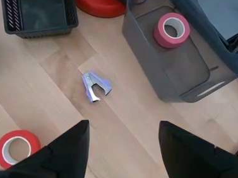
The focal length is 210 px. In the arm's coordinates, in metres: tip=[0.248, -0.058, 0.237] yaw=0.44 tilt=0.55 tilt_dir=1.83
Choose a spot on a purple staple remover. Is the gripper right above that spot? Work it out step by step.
Purple staple remover: pixel (89, 79)
Where the gripper would land: (97, 130)
Error right in the picture ~ -0.015 m
Error up in the picture ~ 0.088 m
Picture right, in the arm's axes = (cos(yaw), sin(yaw)) = (cos(0.44), sin(0.44)) = (0.905, 0.426)
Picture up, in the arm's axes = (-sin(yaw), cos(yaw)) = (-0.426, 0.905)
Move = error right * picture right + error up * picture up = -0.015 * (0.905, 0.426) + 0.088 * (-0.426, 0.905) = (-0.051, 0.073) m
Target = tip + move = (0.248, -0.058) + (-0.051, 0.073) = (0.197, 0.015) m
Length of the move = sqrt((-0.051)**2 + 0.073**2) = 0.089 m
Lined up (within 0.02 m)? 0.089 >= 0.02, so no
